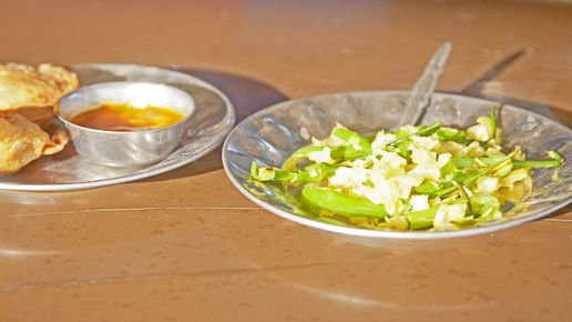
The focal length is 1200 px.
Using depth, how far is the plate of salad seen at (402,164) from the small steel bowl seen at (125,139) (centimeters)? 16.8 cm
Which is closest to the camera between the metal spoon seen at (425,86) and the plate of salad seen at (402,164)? The plate of salad
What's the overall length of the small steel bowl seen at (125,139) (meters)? 0.075 m
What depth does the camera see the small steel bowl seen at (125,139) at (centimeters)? 72.5 cm
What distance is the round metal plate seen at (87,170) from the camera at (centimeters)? 74.0 cm
